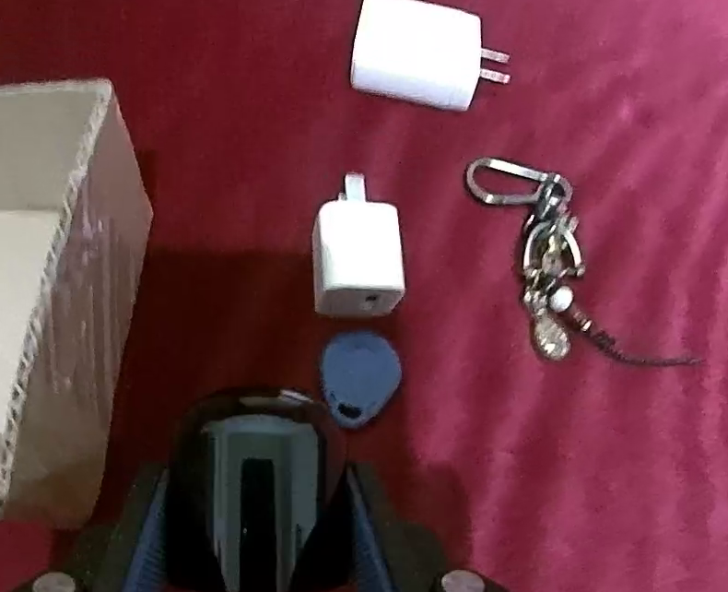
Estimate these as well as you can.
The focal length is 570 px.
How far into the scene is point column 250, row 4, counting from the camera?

Seen from the camera, point column 250, row 4 lies at a depth of 24.8 cm.

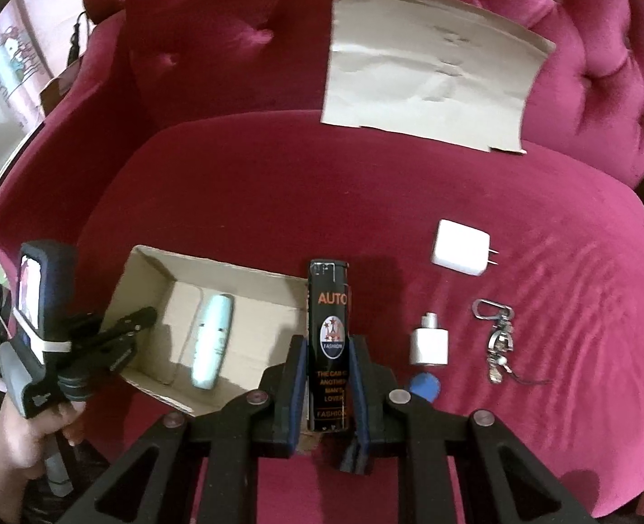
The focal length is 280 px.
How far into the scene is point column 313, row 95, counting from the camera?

Seen from the camera, point column 313, row 95 lies at a depth of 39.2 cm.

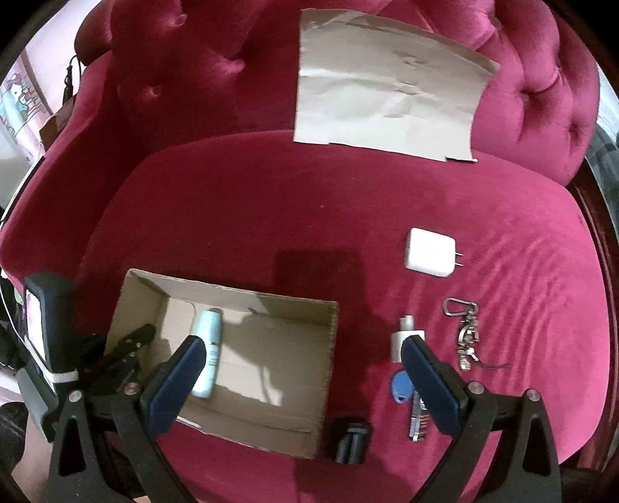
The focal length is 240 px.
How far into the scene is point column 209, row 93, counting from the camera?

Seen from the camera, point column 209, row 93 lies at a depth of 31.8 cm.

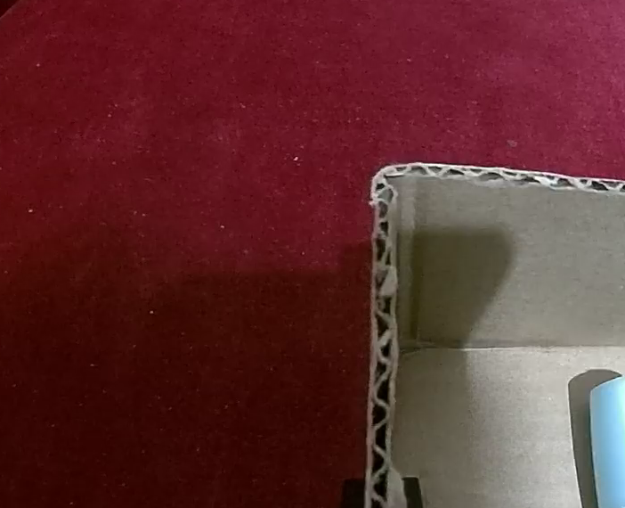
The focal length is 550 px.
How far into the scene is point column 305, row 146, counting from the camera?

Seen from the camera, point column 305, row 146 lies at a depth of 18.7 cm.

